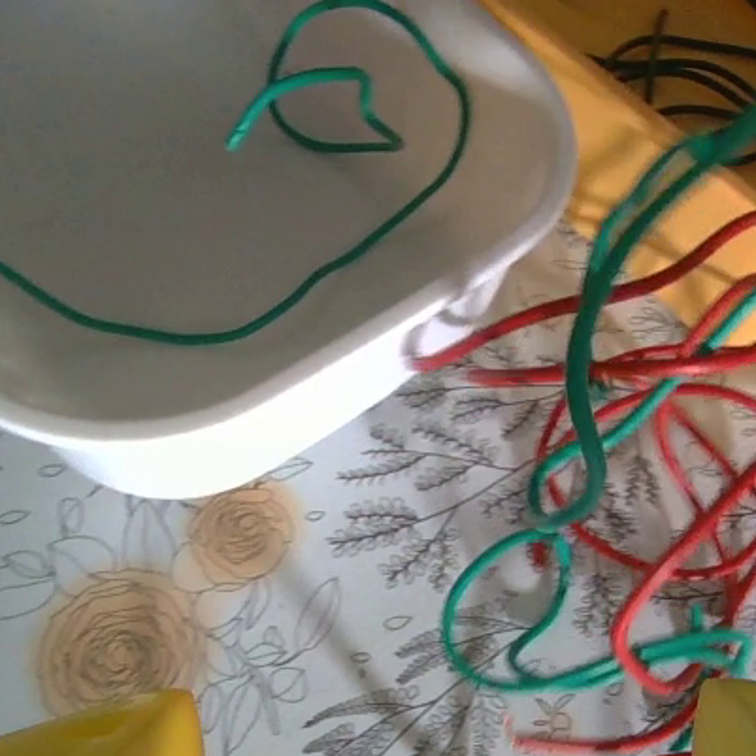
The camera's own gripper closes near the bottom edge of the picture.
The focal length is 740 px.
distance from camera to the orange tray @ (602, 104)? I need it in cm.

19.8 cm

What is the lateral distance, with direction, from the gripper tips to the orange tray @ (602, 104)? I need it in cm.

Right: 4.3 cm

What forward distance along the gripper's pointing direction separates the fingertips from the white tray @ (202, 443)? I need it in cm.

6.0 cm

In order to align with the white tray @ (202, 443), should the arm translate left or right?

Left

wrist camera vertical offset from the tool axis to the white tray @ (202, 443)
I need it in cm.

Up: 1.1 cm

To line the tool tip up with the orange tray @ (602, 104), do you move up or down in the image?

Up

